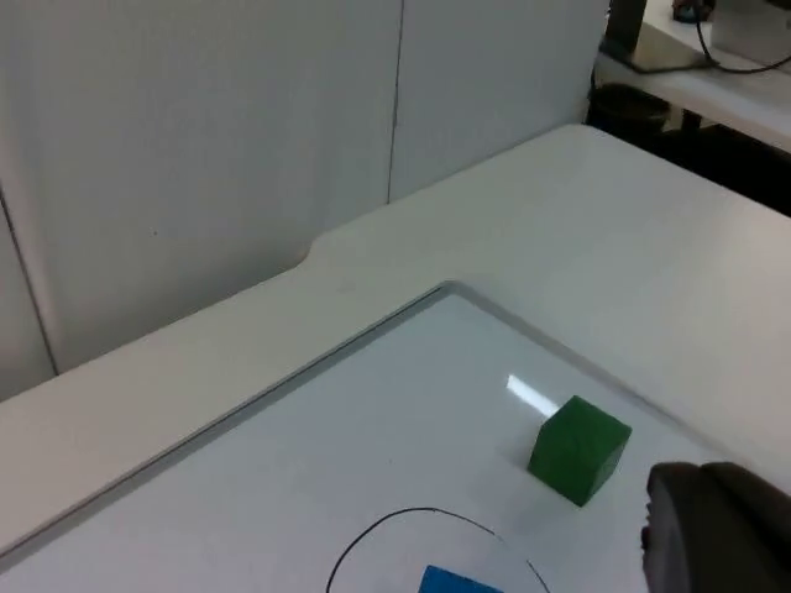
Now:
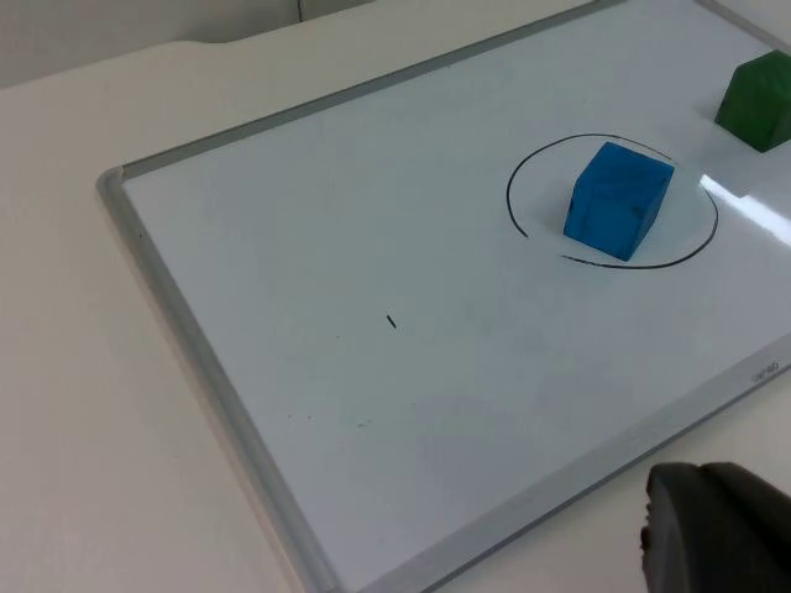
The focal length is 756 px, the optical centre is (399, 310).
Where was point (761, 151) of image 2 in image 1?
[579, 504]
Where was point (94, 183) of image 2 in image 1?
out of view
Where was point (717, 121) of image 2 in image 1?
[529, 470]
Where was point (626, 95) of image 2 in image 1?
[433, 445]
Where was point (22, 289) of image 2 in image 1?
out of view
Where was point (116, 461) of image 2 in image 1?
out of view
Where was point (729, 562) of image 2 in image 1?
on the gripper
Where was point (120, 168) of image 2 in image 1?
out of view
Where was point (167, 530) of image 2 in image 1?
out of view
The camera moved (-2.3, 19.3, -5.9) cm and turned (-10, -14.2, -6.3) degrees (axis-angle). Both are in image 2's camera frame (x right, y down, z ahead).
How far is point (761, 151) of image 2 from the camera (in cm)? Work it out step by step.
Match in image 1: (579, 504)
Lens distortion: small
With the camera's turn undone = (579, 504) rotated by (10, 14.2, 6.3) degrees = (767, 409)
Disparity in y = 409 - 151 = 258 px
Pixels from centre = 409 - 310 = 99 px
Depth = (focal length * move down - pixels from centre * move ahead) / disparity = (756 * 19.3 - 99 * (-5.9)) / 258 = (14590.8 - (-584.1)) / 258 = 15174.9 / 258 = 58.8 cm
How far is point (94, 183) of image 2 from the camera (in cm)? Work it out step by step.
Match in image 1: out of view, so can't triangulate
Depth ~ 57.6 cm
